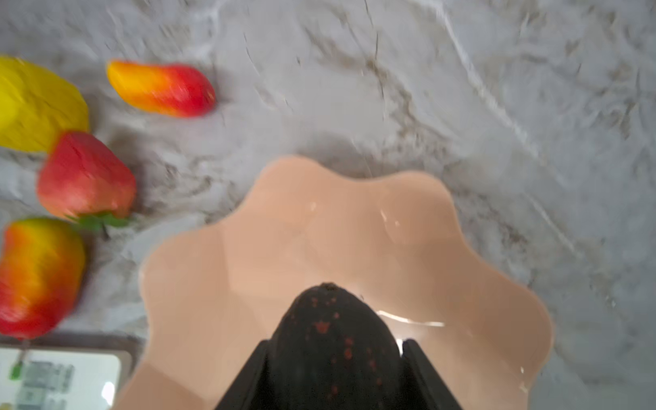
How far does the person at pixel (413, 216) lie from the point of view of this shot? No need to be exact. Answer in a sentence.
I can't answer that: there isn't a person in the photo.

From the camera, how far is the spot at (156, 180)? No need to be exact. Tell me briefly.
Close to 25 cm.

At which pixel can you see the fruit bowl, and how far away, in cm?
(424, 271), 19 cm

